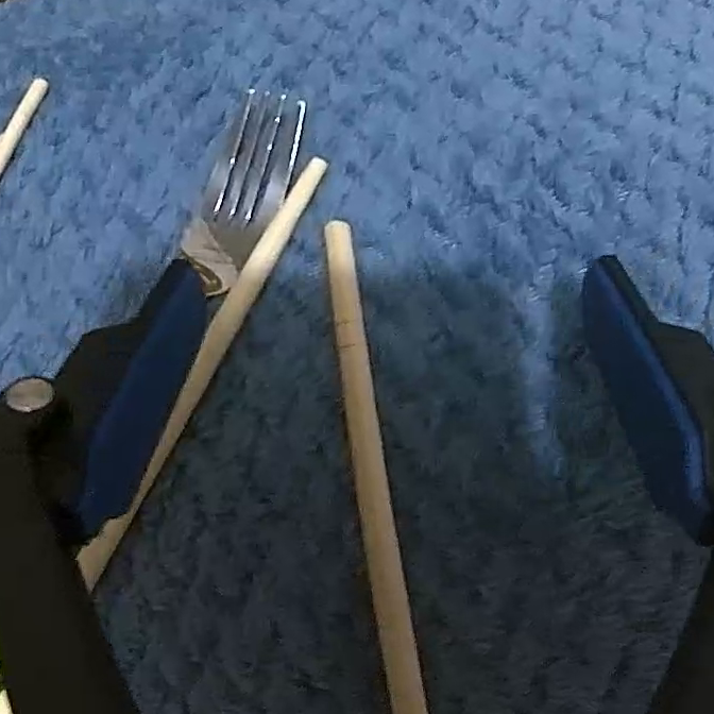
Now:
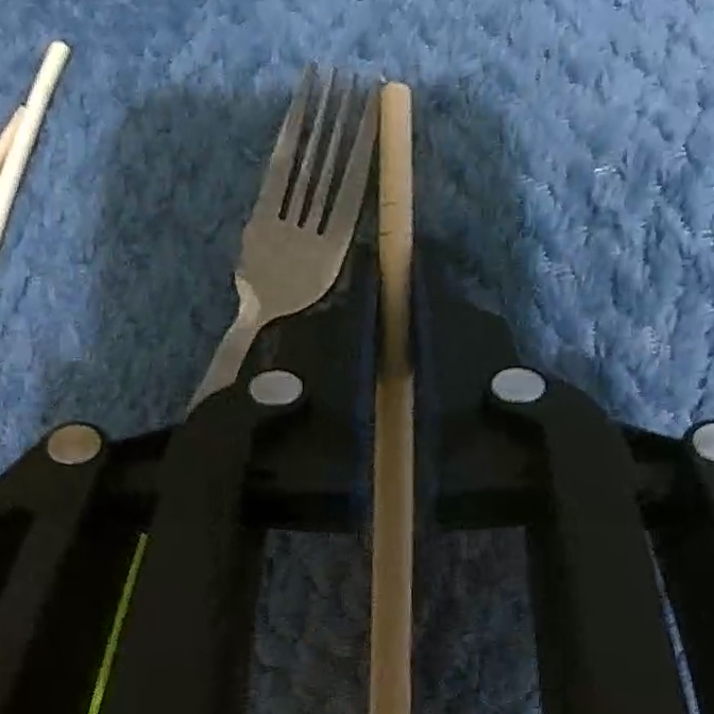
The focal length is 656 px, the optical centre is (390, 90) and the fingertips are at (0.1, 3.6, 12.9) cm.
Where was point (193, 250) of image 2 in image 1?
[134, 232]
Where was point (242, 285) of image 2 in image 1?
[175, 258]
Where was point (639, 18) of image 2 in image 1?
[518, 46]
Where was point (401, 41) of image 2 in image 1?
[315, 73]
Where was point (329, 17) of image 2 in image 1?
[260, 58]
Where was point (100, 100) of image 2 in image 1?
[70, 122]
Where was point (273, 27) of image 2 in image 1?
[215, 66]
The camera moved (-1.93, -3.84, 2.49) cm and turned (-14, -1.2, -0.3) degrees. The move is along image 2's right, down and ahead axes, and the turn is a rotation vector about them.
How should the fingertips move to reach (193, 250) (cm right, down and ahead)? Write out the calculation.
In image 1: (134, 232)
Lens distortion: large, but it mostly cancels out here
Corrected for the turn = (134, 232) rotated by (14, 1.2, 0.3) degrees = (155, 68)
Shift in y = 68 - 250 = -182 px
Pixels from centre = 68 - 90 = -22 px
Depth = (focal length × move down - pixels from centre × move ahead) / shift = (656 × (-3.84) - (-22) × 2.49) / (-182) = (-2519.04 - (-54.78)) / (-182) = -2464.26 / (-182) = 13.5 cm
Right of the camera ≈ -4.3 cm
Down from the camera ≈ 3.5 cm
Offset = (right, down, depth) - fingertips = (-4.3, 3.5, 13.5) - (0.1, 3.6, 12.9) = (-4.4, -0.1, 0.6) cm
Is that point where the fingertips would close? maybe
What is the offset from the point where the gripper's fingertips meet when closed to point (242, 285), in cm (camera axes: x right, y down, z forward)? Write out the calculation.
In image 1: (175, 258)
Lens distortion: large, but it mostly cancels out here
Corrected for the turn = (175, 258) rotated by (14, 1.2, 0.3) degrees = (196, 93)
Shift in y = 93 - 285 = -192 px
Pixels from centre = 93 - 90 = 3 px
Depth = (focal length × move down - pixels from centre × move ahead) / shift = (656 × (-3.84) - 3 × 2.49) / (-192) = (-2519.04 - 7.47) / (-192) = -2526.51 / (-192) = 13.2 cm
Right of the camera ≈ -3.1 cm
Down from the camera ≈ 4.1 cm
Offset = (right, down, depth) - fingertips = (-3.1, 4.1, 13.2) - (0.1, 3.6, 12.9) = (-3.2, 0.5, 0.3) cm
Is that point where the fingertips would close? maybe
